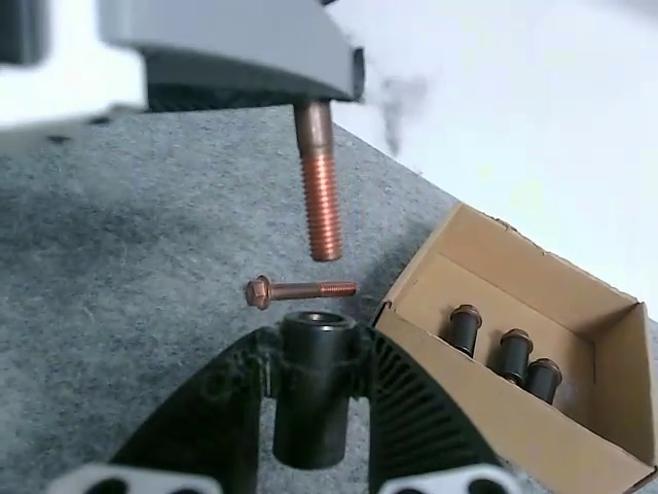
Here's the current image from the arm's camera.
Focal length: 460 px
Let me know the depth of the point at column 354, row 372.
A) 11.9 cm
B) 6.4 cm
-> A
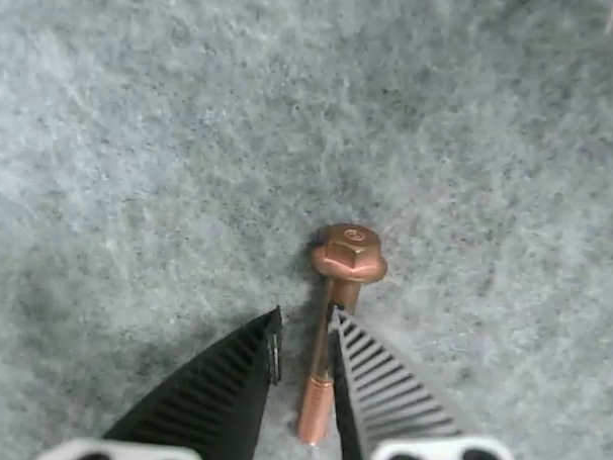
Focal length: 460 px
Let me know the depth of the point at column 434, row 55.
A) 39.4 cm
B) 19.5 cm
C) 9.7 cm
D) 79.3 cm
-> C
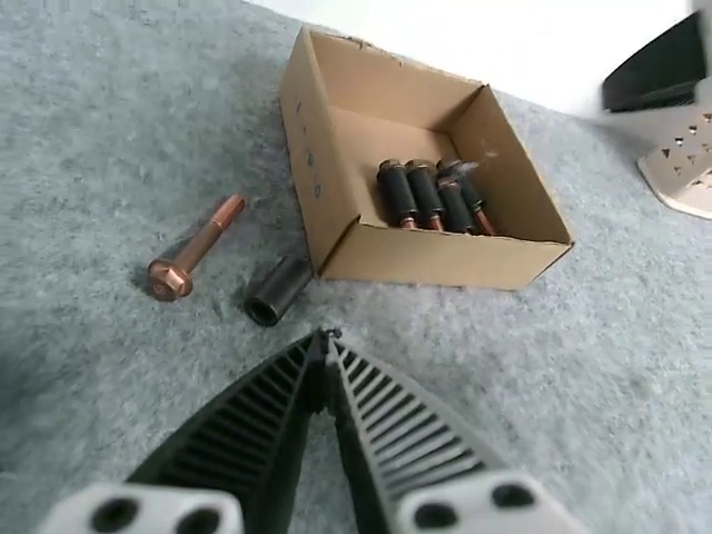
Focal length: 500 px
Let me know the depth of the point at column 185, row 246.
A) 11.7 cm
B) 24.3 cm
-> B
